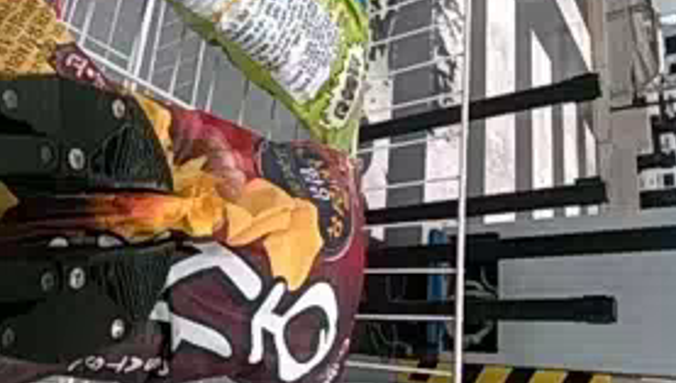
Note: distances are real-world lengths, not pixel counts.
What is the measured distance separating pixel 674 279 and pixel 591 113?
4653 mm

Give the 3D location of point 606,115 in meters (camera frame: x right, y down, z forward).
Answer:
(3.084, -0.866, 6.053)

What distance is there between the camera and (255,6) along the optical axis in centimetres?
23.8

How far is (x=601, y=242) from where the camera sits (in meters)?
1.09

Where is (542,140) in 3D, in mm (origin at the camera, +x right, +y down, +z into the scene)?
(1618, -402, 4171)

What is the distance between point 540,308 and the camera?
4.539 feet

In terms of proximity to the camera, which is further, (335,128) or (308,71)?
(335,128)

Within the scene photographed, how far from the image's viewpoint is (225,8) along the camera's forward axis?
23.1 centimetres

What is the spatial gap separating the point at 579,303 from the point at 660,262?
57.4cm

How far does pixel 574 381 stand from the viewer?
5.591 feet

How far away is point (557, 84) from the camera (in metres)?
1.53

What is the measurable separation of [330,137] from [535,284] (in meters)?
1.79

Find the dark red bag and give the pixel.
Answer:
(308, 291)

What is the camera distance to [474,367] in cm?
195.5

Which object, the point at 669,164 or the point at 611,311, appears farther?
the point at 669,164

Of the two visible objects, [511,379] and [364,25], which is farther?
[511,379]

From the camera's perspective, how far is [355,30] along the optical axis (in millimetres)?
307

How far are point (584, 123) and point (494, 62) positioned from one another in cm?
281.0
